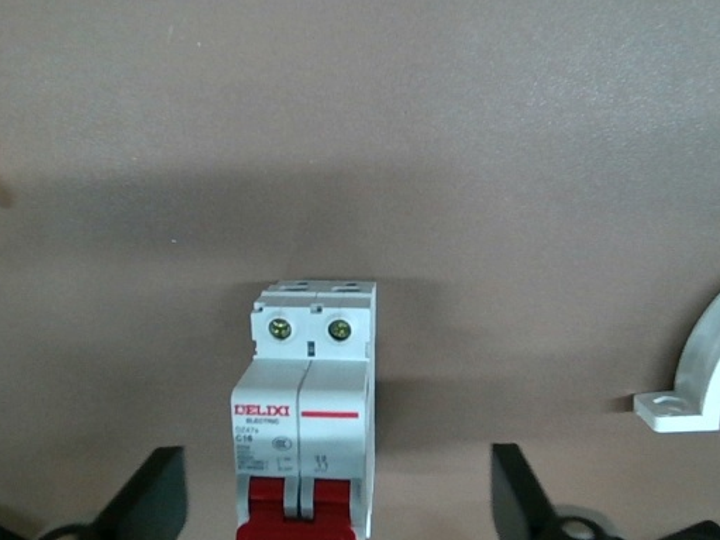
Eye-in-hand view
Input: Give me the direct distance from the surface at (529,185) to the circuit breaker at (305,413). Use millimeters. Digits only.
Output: 108
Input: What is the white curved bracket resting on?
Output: It is resting on the plain brownish-grey surface.
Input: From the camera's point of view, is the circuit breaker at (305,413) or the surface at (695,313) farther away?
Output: surface at (695,313)
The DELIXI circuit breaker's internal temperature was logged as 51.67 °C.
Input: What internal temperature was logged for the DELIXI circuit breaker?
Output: The logged internal temperature was 51.67 °C.
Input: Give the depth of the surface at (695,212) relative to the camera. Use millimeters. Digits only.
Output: 184
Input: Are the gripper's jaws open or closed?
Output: Open
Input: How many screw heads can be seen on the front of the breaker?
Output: Two
